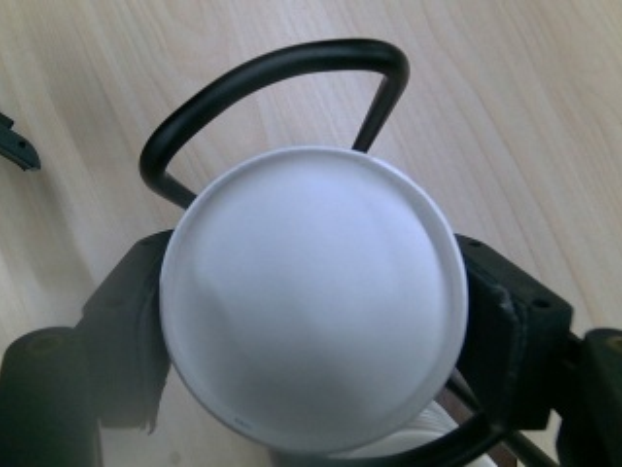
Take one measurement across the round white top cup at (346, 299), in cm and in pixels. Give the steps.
True size ≈ 5.5 cm
Endpoints: (162, 299), (465, 299)
Size in pixels = 465 − 162 = 303 px
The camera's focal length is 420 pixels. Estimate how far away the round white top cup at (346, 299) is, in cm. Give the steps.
Depth = focal length × true size / size in pixels = 420 × 5.5 / 303 = 7.6 cm
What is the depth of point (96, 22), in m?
0.23
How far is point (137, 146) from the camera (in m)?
0.22
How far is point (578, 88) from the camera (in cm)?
21.1
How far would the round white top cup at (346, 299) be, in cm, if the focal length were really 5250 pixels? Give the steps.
Depth = focal length × true size / size in pixels = 5250 × 5.5 / 303 = 95.3 cm
